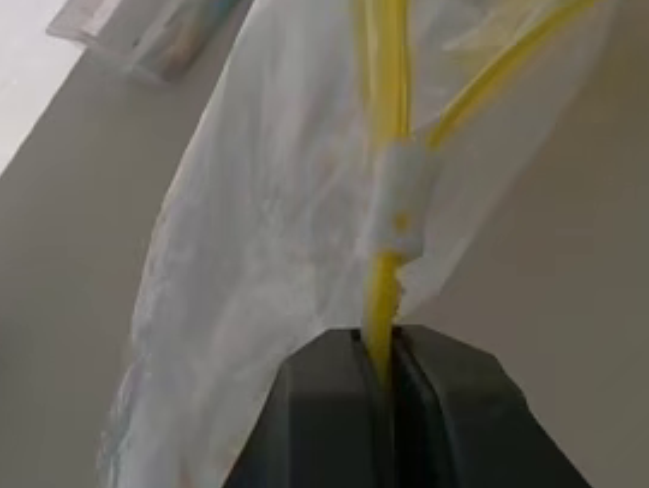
Measure how far the spot at pixel x=282, y=436 and the spot at pixel x=510, y=450 are from each other. [metres] Use a full sentence.
Answer: Measured in 3D, the distance from the spot at pixel x=282, y=436 to the spot at pixel x=510, y=450 is 0.018 m.
Quick check: how far is the spot at pixel x=344, y=433 from the spot at pixel x=294, y=417? [metres] Use a full sentence.
Answer: The real-world distance between the spot at pixel x=344, y=433 and the spot at pixel x=294, y=417 is approximately 0.004 m.
What's the distance from my viewpoint to the spot at pixel x=469, y=388? [metres] Use a full sentence.
Answer: The distance between the camera and the spot at pixel x=469, y=388 comes out to 0.080 m.
At what distance from the camera does the spot at pixel x=510, y=450 appear? [metres] Use a full sentence.
Answer: The distance from the camera to the spot at pixel x=510, y=450 is 0.073 m.
